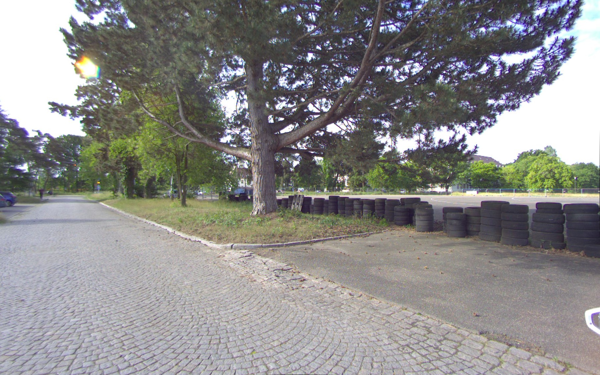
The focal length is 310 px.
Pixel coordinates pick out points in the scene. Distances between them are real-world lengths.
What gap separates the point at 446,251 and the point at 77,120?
3714 cm

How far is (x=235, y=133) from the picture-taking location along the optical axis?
19.0 meters

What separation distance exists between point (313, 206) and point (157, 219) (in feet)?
28.0

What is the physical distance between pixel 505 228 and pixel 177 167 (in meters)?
19.4

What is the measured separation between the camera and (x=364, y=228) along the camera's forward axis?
35.0 feet

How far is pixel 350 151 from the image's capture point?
9082mm

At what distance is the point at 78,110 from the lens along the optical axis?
30328mm

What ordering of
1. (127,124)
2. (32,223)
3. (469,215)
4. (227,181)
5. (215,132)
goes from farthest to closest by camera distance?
(227,181)
(215,132)
(127,124)
(32,223)
(469,215)

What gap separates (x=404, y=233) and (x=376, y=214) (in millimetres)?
4949

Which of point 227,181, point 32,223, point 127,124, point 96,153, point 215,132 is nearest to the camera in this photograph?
point 32,223

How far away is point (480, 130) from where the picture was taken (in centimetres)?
1169

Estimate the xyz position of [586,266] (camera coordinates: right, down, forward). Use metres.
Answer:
(5.41, 1.40, 5.85)

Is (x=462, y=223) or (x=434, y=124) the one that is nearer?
(x=434, y=124)

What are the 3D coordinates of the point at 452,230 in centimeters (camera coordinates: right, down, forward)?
(485, 126, 994)

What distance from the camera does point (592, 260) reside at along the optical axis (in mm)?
6333

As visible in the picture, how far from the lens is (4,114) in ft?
231

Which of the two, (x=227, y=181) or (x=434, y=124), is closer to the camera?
(x=434, y=124)

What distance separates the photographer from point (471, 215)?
9.95 metres

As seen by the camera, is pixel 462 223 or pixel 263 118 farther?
pixel 263 118

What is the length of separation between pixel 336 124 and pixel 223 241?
808cm

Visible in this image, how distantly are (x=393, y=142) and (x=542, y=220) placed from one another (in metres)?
4.37

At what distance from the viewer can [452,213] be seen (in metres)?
9.93

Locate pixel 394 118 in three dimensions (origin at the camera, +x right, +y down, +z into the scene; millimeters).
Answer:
(2292, -1711, 7657)
